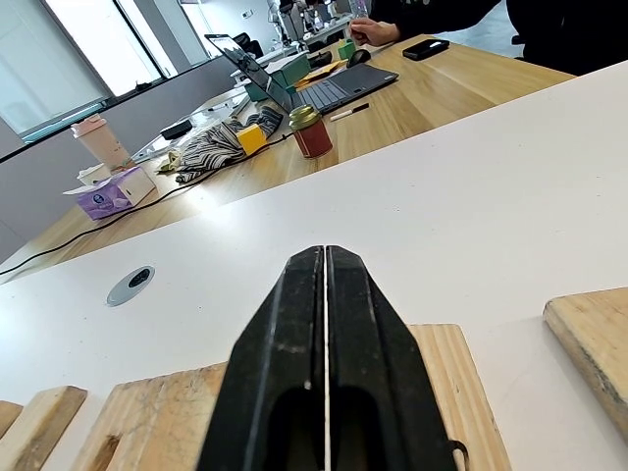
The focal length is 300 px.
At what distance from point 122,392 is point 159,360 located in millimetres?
48

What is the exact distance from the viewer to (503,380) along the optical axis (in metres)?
0.14

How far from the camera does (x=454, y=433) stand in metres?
0.12

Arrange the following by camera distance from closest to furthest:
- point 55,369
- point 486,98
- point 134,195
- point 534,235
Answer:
point 534,235 → point 55,369 → point 486,98 → point 134,195

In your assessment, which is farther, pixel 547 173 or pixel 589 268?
pixel 547 173

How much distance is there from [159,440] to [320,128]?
433 mm

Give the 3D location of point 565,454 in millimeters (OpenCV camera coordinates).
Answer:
(94, 81, 113)

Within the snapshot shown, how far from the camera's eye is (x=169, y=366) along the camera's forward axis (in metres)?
0.23

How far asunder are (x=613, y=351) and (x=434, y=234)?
12.7 centimetres

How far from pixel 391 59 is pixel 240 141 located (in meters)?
0.51

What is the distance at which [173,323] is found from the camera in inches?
10.63

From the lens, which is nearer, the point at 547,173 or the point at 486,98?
the point at 547,173

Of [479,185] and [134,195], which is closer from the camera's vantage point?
[479,185]

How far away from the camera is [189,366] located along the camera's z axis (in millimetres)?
222

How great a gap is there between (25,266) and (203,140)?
461 millimetres

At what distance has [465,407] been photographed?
0.12 m

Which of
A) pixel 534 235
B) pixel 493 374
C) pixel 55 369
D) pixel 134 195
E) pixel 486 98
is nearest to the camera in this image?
pixel 493 374

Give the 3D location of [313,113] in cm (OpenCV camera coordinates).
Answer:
(-1.2, -20.3, 46.4)

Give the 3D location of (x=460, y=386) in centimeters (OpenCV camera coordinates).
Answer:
(5.9, 6.0, 12.7)

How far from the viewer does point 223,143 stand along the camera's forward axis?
653mm

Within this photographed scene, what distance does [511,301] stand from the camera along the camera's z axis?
16.8cm

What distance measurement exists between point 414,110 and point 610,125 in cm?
26.5

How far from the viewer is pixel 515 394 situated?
0.13 m
